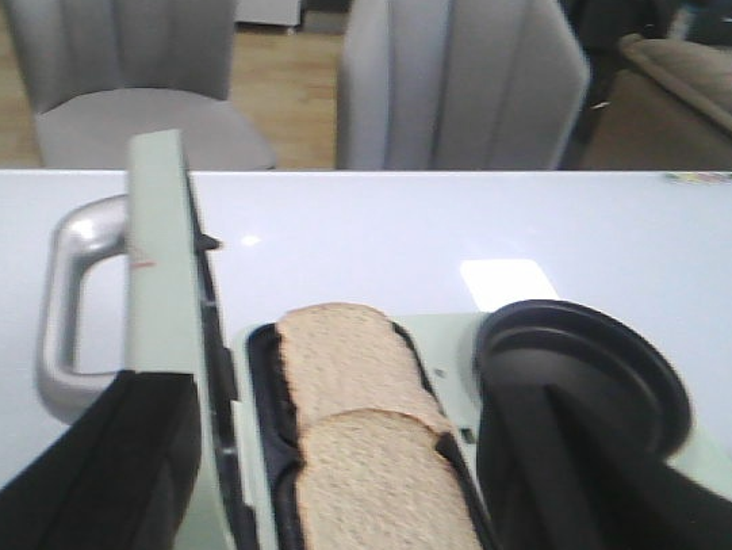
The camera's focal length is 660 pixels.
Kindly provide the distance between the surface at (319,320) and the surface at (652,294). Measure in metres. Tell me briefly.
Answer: Straight line: 0.427 metres.
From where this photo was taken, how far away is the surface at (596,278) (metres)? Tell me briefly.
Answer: Approximately 0.765 metres.
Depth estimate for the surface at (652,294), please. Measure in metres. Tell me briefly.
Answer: 0.760 metres from the camera.
